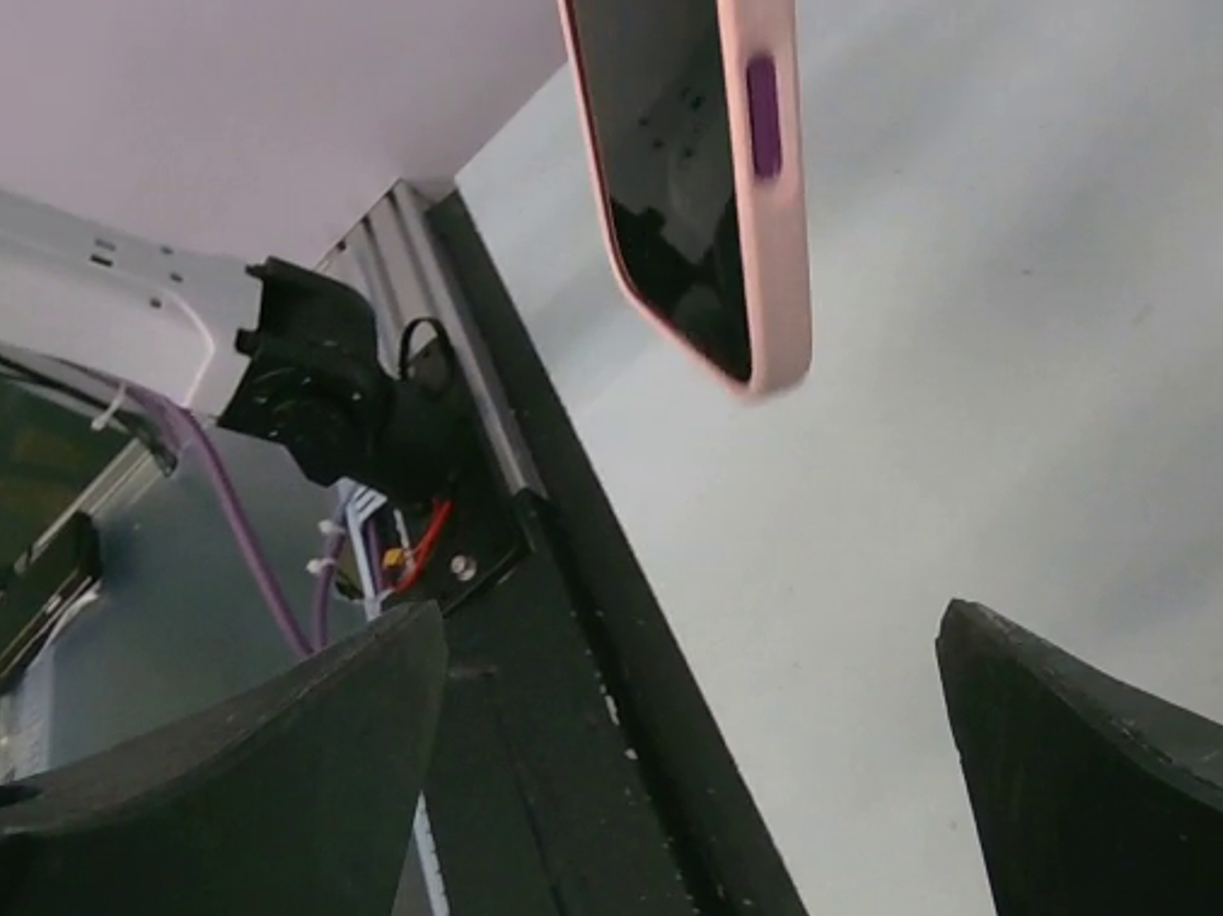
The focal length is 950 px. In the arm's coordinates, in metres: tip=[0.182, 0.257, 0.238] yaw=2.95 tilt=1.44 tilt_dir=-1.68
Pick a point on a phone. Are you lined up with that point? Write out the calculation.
Phone: at (677, 8)
Spot straight below the gripper: (1052, 847)
Offset right in the image ≈ 0.028 m (as if seen from straight overhead; perspective puts the point's pixel left of the landing spot)
Offset up in the image ≈ 0.075 m
Image right, in the arm's axes = (cos(yaw), sin(yaw)) = (cos(2.95), sin(2.95)) = (-0.982, 0.190)
Image up, in the arm's axes = (-sin(yaw), cos(yaw)) = (-0.190, -0.982)
Move = offset right * image right + offset up * image up = 0.028 * (-0.982, 0.190) + 0.075 * (-0.190, -0.982) = (-0.042, -0.068) m
Target = tip + move = (0.182, 0.257) + (-0.042, -0.068) = (0.140, 0.189) m
Distance to move = sqrt((-0.042)^2 + (-0.068)^2) = 0.080 m
Lined up (within 0.02 m)? 0.080 >= 0.02, so no
